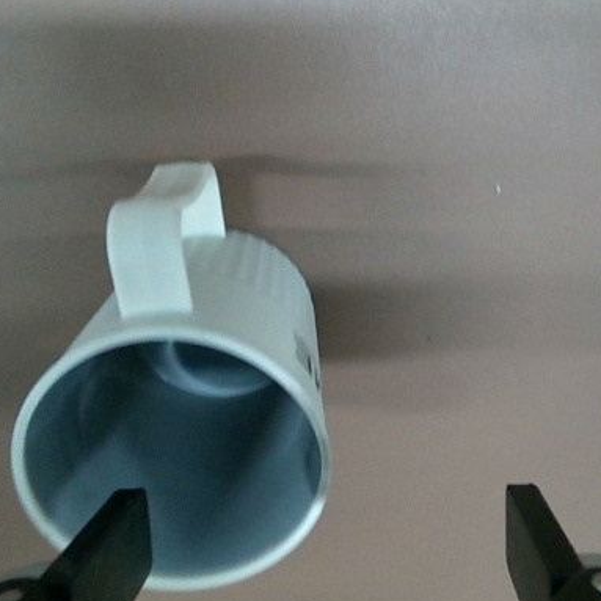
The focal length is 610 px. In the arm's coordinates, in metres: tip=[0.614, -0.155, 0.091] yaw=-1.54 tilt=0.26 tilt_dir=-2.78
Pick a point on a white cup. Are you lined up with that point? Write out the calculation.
White cup: pixel (182, 397)
Spot straight below the gripper: (328, 475)
Gap right in the picture: about -0.059 m
Gap up in the picture: about -0.023 m, after correcting for the viewing angle (in raw pixels, the point is above the landing spot)
Picture right, in the arm's axes = (cos(yaw), sin(yaw)) = (cos(-1.54), sin(-1.54)) = (0.031, -1.000)
Picture up, in the arm's axes = (-sin(yaw), cos(yaw)) = (1.000, 0.031)
Move = gap right * picture right + gap up * picture up = -0.059 * (0.031, -1.000) + (-0.023) * (1.000, 0.031) = (-0.025, 0.058) m
New position = tip + move = (0.614, -0.155) + (-0.025, 0.058) = (0.589, -0.097) m
Length of the move = sqrt((-0.025)^2 + 0.058^2) = 0.063 m
Lined up (within 0.02 m)? 0.063 >= 0.02, so no
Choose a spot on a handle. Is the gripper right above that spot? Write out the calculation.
Handle: pixel (174, 207)
Spot straight below the gripper: (328, 475)
Gap right in the picture: about -0.038 m
Gap up in the picture: about 0.073 m
Picture right, in the arm's axes = (cos(yaw), sin(yaw)) = (cos(-1.54), sin(-1.54)) = (0.031, -1.000)
Picture up, in the arm's axes = (-sin(yaw), cos(yaw)) = (1.000, 0.031)
Move = gap right * picture right + gap up * picture up = -0.038 * (0.031, -1.000) + 0.073 * (1.000, 0.031) = (0.072, 0.040) m
New position = tip + move = (0.614, -0.155) + (0.072, 0.040) = (0.686, -0.115) m
Length of the move = sqrt(0.072^2 + 0.040^2) = 0.082 m
Lined up (within 0.02 m)? 0.082 >= 0.02, so no
